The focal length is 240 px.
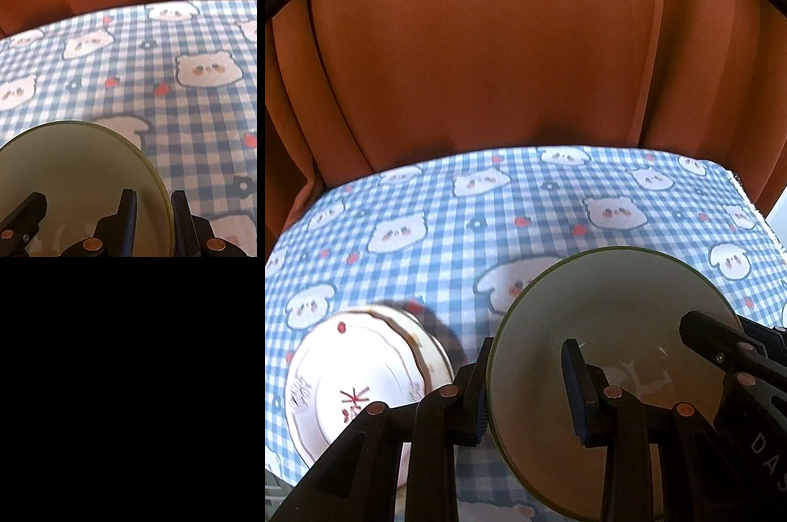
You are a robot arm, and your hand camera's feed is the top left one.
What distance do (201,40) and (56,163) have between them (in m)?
0.344

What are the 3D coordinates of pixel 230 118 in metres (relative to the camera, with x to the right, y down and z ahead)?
(0.129, -0.013, 0.289)

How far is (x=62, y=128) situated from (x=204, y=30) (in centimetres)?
36.6

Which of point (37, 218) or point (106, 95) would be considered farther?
point (106, 95)

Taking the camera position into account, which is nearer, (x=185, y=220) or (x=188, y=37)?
(x=185, y=220)

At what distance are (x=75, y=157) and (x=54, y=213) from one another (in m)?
0.040

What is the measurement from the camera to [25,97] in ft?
1.275

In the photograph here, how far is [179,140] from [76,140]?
0.595 ft

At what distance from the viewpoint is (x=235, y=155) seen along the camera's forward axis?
261 mm

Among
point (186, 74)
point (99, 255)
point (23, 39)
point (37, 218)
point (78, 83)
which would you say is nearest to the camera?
point (99, 255)

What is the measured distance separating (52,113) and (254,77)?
0.998 feet

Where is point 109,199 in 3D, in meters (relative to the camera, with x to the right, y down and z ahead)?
(-0.011, 0.038, 0.128)

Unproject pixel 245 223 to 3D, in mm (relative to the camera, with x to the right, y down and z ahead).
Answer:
(120, 98, 216)

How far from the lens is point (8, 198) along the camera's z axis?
12.9 cm

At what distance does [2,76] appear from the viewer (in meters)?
0.445

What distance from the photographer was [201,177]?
256mm

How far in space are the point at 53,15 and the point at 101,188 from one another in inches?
19.71

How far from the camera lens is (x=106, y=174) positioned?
126 mm

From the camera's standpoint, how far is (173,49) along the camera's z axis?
0.382 meters

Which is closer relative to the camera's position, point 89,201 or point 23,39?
point 89,201

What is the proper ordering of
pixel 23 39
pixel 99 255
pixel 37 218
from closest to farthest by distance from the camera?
pixel 99 255 < pixel 37 218 < pixel 23 39

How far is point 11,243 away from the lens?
83 mm

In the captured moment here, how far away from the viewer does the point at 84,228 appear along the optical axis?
135 millimetres
